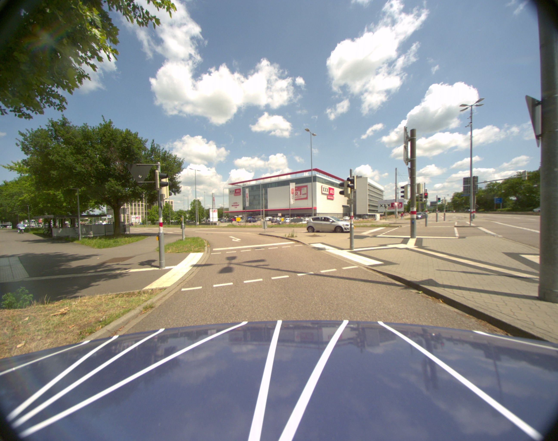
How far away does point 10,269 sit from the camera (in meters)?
8.07

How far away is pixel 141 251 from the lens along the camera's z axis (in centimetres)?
1157

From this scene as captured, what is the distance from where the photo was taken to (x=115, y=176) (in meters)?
16.7

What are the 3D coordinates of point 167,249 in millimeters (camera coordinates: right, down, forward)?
(-6361, 1518, 11097)

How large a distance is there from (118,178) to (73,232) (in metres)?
10.3

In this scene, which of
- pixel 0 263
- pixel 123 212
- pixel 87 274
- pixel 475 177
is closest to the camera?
pixel 87 274

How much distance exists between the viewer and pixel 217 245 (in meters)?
13.3

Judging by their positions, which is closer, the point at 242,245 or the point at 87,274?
the point at 87,274

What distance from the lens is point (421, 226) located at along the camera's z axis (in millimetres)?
21745

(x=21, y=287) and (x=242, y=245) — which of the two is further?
(x=242, y=245)

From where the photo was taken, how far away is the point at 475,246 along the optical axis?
8498 millimetres

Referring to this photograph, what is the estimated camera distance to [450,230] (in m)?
15.7

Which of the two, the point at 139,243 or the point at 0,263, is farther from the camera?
the point at 139,243

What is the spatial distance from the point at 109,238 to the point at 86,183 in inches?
252

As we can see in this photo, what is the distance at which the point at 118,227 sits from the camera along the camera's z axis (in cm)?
2063

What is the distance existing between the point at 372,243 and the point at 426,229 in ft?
32.0

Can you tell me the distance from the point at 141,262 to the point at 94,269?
56.9 inches

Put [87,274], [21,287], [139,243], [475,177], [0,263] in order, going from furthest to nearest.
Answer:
[475,177], [139,243], [0,263], [87,274], [21,287]

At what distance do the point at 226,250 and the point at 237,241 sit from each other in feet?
13.4

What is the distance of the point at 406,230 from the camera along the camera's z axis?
55.7 ft

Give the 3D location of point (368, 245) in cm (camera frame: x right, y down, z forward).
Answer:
(479, 124, 1057)

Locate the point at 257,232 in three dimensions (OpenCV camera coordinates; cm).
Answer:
(-263, 109, 2247)

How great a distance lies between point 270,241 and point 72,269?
9.72 m
